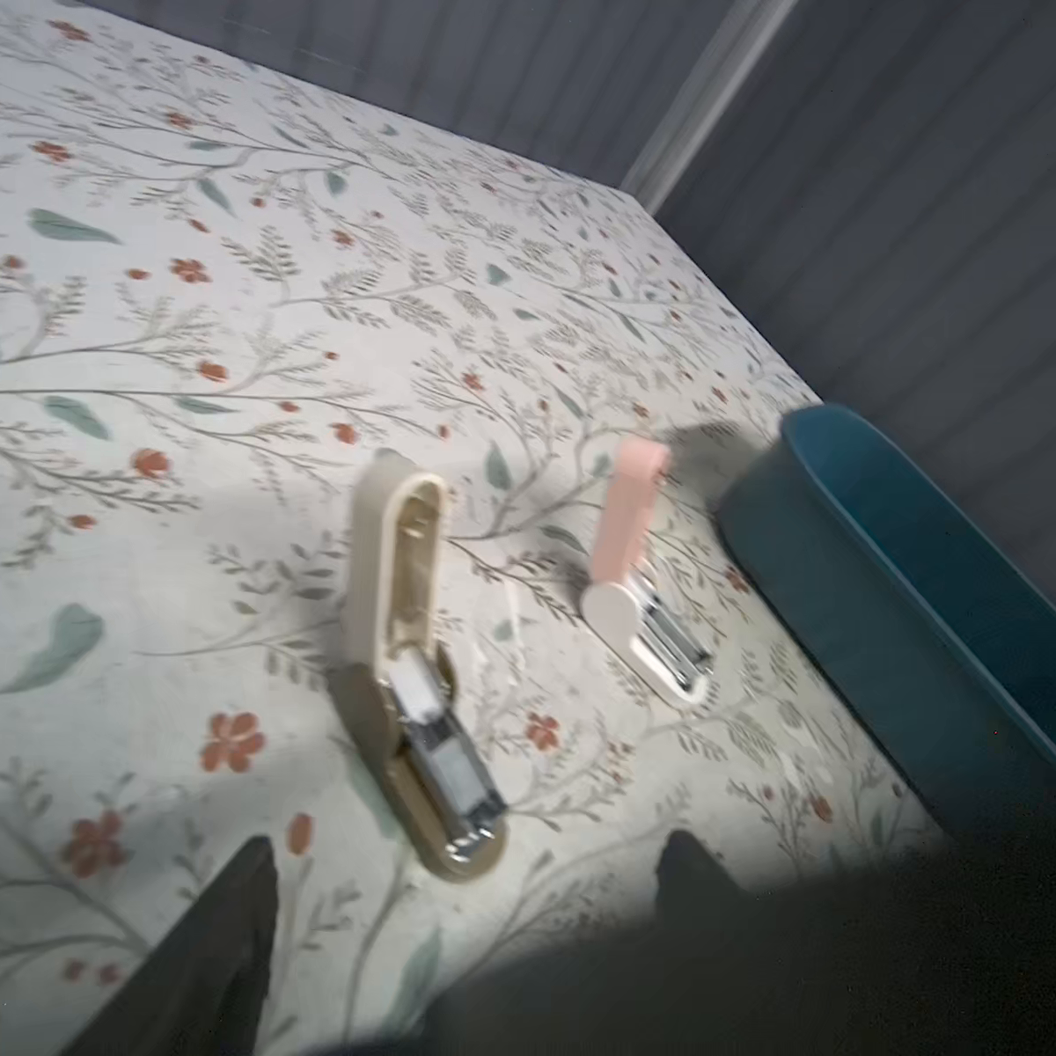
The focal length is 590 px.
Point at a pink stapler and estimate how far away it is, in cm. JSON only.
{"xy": [627, 548], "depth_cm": 23.2}
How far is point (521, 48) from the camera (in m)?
0.573
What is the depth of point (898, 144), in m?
0.598
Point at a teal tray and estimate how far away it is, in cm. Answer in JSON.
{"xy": [903, 595], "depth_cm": 27.5}
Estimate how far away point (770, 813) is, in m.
0.242
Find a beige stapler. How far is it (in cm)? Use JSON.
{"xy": [399, 586], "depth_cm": 16.3}
